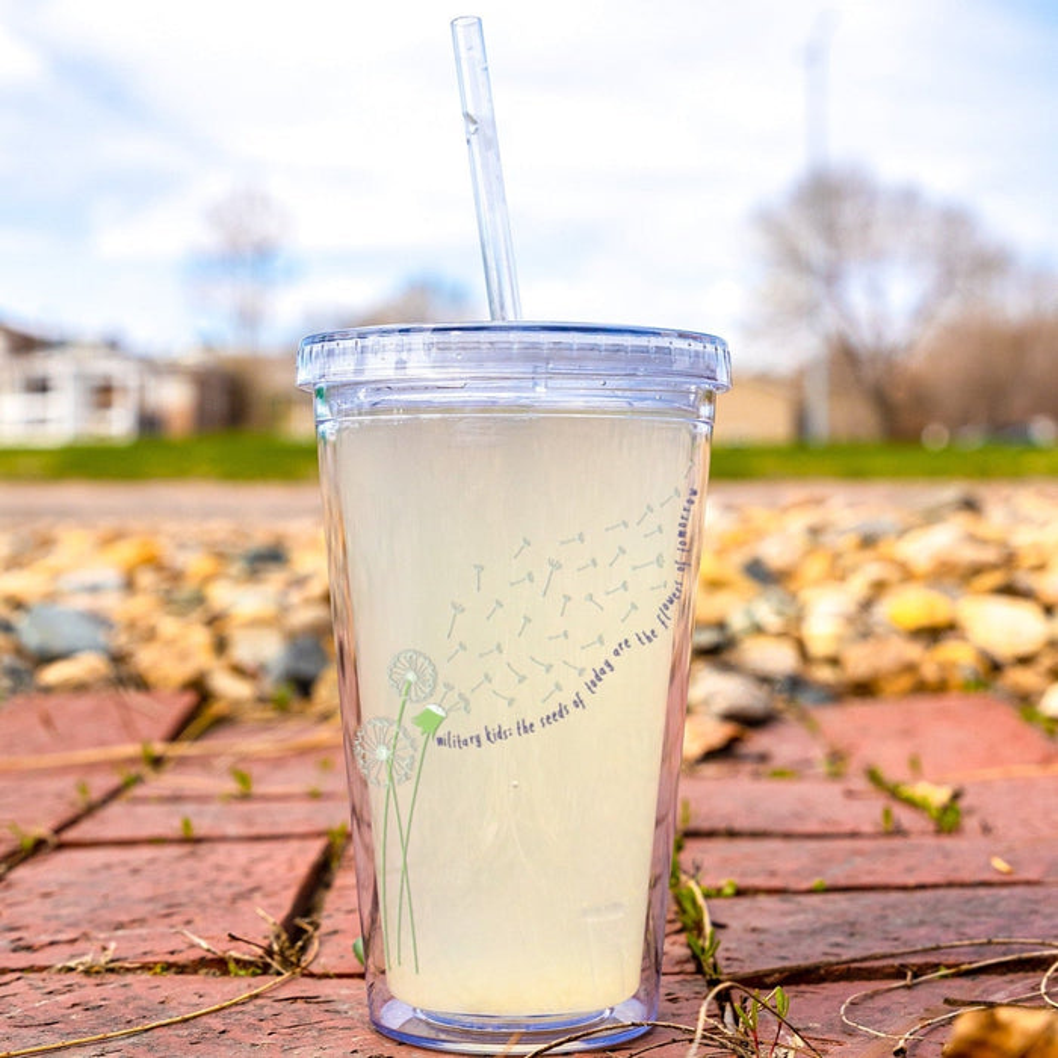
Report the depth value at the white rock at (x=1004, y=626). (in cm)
Estimated at 91.9 centimetres.
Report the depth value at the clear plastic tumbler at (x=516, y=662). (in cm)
Estimated at 43.0 centimetres.
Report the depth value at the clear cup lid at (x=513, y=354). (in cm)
Estimated at 42.5 centimetres.
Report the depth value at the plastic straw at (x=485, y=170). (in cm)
Estimated at 46.8 centimetres.
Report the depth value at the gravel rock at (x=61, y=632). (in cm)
Estimated at 95.9 centimetres.
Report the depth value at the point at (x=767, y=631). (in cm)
Estimated at 95.8 centimetres.
